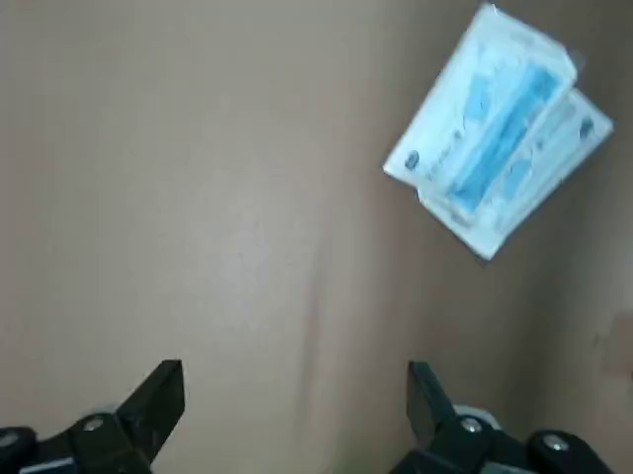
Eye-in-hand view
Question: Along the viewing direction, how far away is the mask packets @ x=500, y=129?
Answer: Approx. 510 mm.

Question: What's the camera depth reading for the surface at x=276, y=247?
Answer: Approx. 577 mm.

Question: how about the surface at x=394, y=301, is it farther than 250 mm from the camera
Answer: Yes.

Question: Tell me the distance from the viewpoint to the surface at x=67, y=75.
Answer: Approx. 527 mm.

